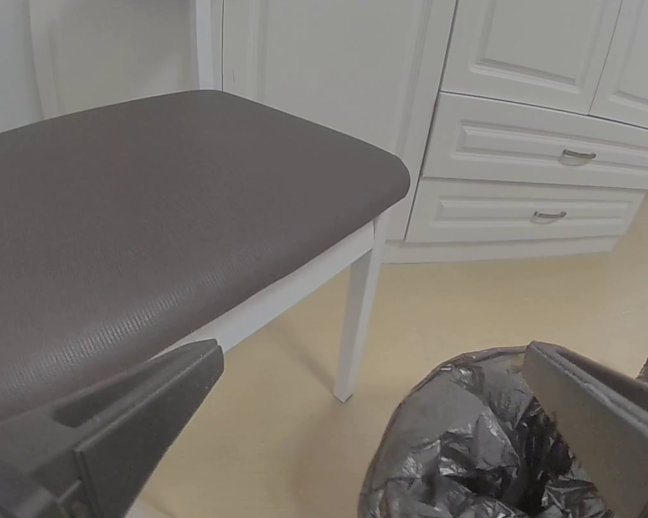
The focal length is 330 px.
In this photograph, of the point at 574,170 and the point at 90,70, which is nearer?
the point at 90,70

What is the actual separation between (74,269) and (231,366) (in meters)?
0.487

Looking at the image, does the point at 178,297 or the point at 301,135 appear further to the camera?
the point at 301,135

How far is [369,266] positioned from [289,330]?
1.182ft

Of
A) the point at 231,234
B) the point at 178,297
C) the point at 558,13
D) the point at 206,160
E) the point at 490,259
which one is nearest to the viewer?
the point at 178,297

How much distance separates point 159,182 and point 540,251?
975 millimetres

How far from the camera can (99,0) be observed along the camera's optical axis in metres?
0.403

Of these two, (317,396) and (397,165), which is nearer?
(397,165)

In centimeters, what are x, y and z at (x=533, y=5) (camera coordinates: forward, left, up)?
(42.1, -38.4, 45.6)

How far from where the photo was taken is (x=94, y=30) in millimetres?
437

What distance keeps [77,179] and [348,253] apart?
0.770ft

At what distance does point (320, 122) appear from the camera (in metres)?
0.579

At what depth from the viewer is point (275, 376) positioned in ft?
1.950

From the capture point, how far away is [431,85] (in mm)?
534

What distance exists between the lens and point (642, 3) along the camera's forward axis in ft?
1.244

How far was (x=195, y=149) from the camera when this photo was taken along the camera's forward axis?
28.1 centimetres

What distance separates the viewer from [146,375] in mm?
78

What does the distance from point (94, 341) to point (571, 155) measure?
0.880 meters

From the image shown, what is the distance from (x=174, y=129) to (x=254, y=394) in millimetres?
441

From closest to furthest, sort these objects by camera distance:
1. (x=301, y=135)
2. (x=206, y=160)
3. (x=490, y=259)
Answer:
1. (x=206, y=160)
2. (x=301, y=135)
3. (x=490, y=259)

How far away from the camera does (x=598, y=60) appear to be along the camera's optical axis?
1.583 feet

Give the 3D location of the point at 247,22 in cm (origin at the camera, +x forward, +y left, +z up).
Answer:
(45.5, 13.8, 37.8)

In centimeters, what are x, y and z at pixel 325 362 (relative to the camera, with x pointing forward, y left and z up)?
(62.4, -0.1, -19.2)
